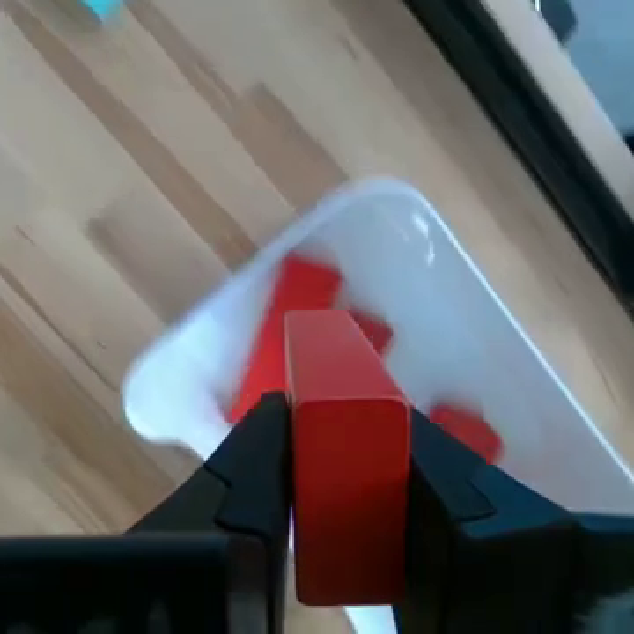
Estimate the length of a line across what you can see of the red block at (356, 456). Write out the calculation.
Actual size ≈ 1.5 cm
Edge pixels: (292, 459), (408, 454)
Size in the image = √((408 − 292)² + (459 − 454)²) = 116 px
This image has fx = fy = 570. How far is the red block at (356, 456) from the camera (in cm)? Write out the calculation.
Depth = focal length × actual size ÷ size in the image = 570 × 1.5 ÷ 116 = 7.4 cm
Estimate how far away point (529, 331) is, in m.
0.298
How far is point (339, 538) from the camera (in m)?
0.075
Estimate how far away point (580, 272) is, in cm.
29.0
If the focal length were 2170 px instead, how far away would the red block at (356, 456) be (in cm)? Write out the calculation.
Depth = focal length × actual size ÷ size in the image = 2170 × 1.5 ÷ 116 = 28.1 cm
